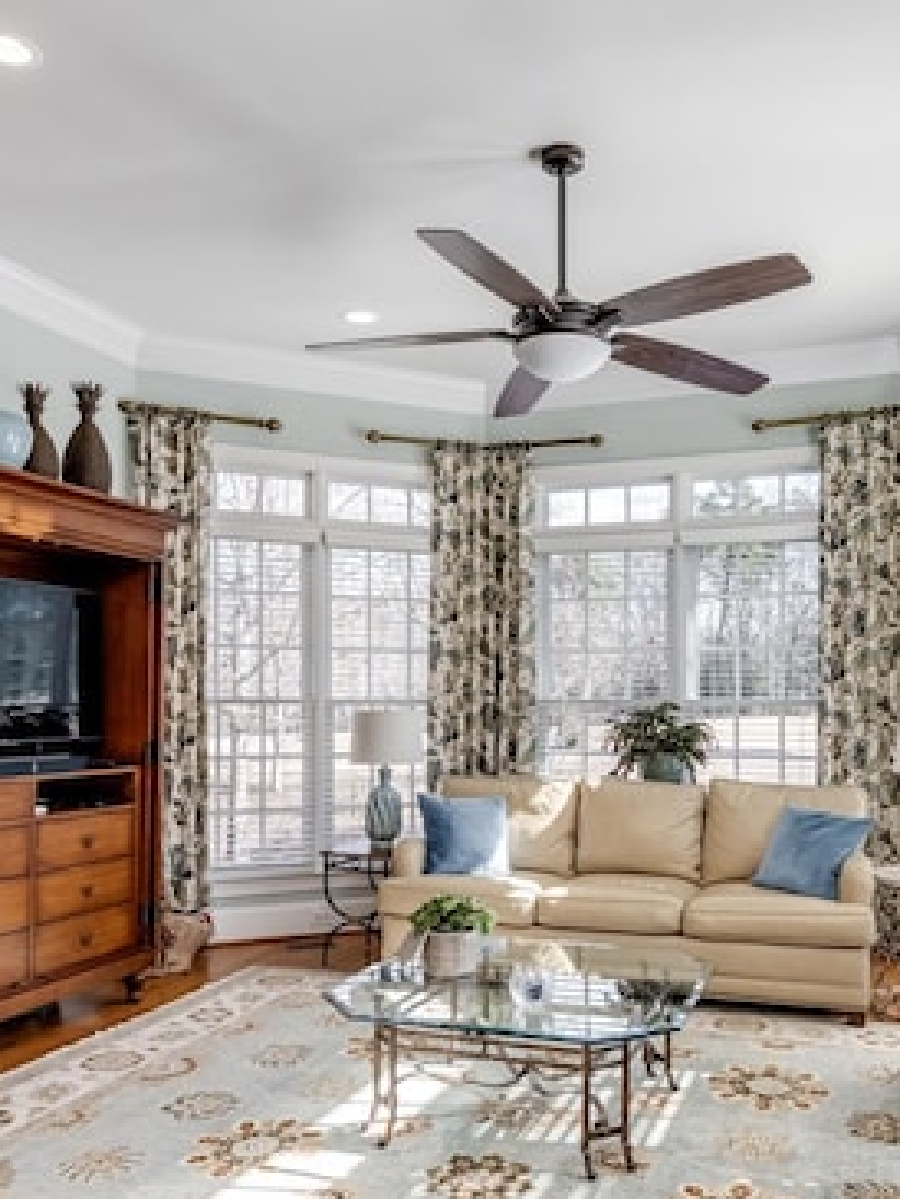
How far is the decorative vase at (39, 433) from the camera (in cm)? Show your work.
Endpoints: (39, 383), (43, 477)
Physical size ≈ 38.0 cm
Size in pixels = √((43 - 39)² + (477 - 383)²) = 94 px
Focal length ≈ 1070 px
Distance from the camera = focal length · physical size / size in pixels = 1070 · 38.0 / 94 = 432.6 cm
